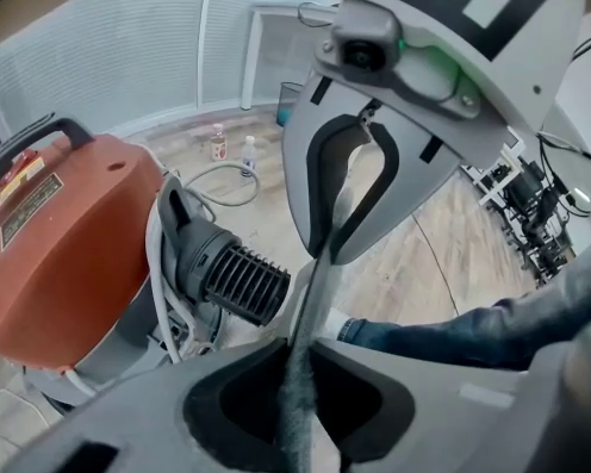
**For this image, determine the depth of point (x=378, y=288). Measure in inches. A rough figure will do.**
24

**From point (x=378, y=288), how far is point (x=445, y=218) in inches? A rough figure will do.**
40

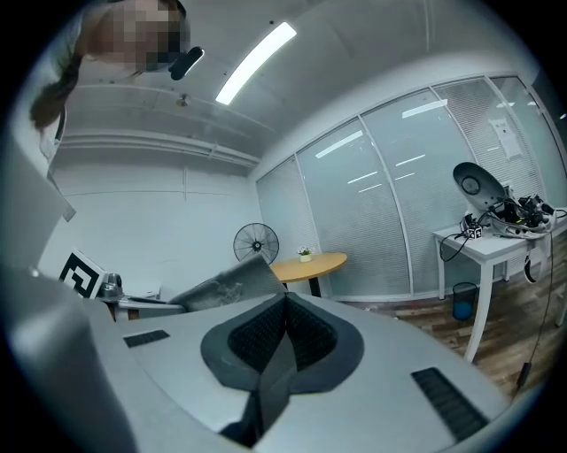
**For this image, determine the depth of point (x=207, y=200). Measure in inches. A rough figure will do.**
84

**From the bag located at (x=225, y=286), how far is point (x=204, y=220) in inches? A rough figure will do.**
88

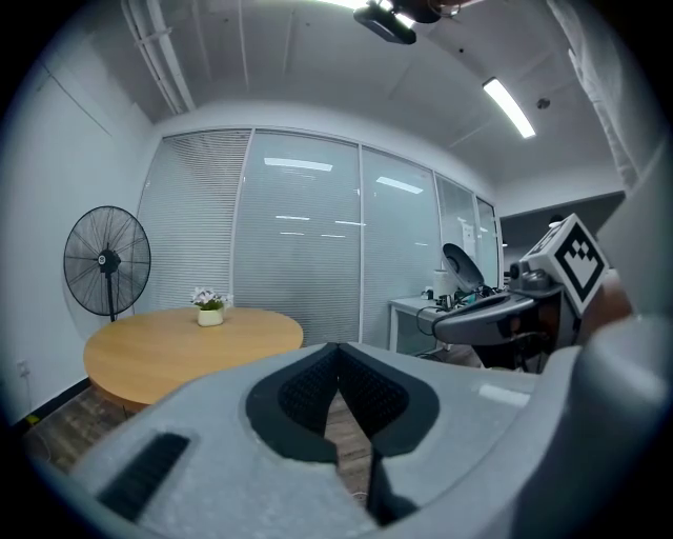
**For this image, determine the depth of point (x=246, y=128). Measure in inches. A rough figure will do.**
45

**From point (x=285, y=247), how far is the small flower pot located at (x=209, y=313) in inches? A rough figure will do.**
30

